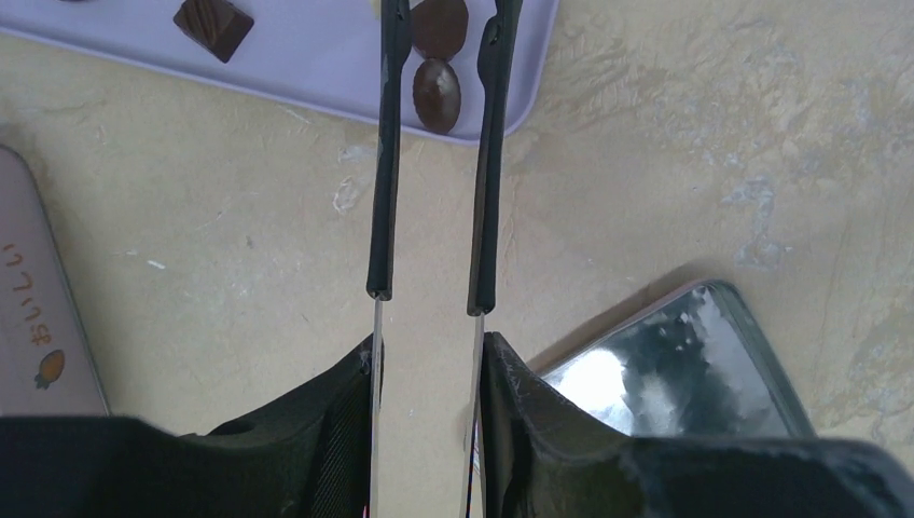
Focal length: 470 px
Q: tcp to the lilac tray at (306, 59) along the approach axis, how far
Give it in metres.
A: Approx. 0.163 m.
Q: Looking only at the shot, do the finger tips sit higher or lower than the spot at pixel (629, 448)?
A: Higher.
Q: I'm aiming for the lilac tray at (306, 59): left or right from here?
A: Left.
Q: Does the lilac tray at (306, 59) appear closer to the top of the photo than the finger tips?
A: Yes.
